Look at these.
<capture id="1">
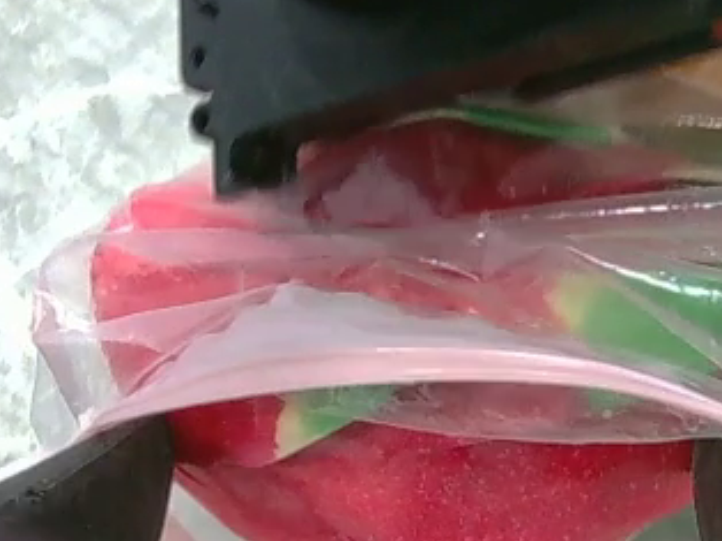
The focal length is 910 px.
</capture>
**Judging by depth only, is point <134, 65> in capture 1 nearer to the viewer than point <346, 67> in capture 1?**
nope

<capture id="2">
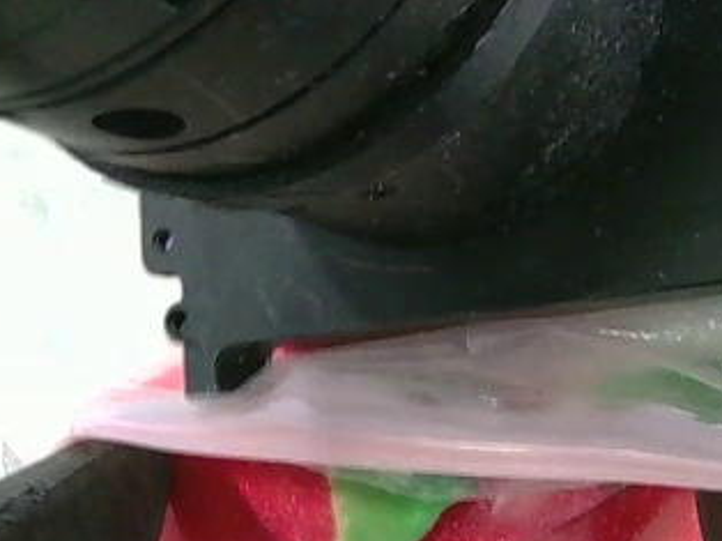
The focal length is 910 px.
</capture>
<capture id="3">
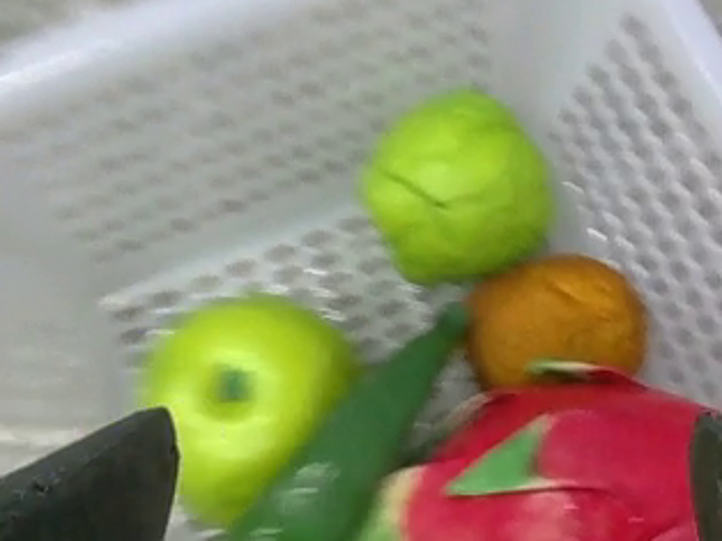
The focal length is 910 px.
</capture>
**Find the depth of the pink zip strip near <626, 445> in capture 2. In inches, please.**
Looks like 4.3 in.

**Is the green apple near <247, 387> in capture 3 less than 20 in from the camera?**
yep

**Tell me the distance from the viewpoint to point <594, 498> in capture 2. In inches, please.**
The depth is 5.5 in.

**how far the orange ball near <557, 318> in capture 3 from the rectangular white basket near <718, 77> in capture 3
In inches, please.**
They're about 3.7 in apart.

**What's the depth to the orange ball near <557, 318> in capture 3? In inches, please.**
Looks like 11.9 in.

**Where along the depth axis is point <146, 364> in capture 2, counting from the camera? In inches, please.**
Estimated at 10.2 in.

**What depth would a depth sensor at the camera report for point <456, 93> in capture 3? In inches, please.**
Around 12.8 in.

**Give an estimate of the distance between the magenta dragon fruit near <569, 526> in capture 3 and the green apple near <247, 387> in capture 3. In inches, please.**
About 4.1 in.

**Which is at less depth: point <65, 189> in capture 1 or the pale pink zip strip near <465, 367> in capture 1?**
The pale pink zip strip near <465, 367> in capture 1 is closest.

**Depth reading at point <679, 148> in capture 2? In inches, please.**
The depth is 3.7 in.

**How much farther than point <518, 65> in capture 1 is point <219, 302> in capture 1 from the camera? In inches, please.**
Close to 1.5 in.

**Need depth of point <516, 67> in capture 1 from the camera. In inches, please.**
Depth: 4.1 in.

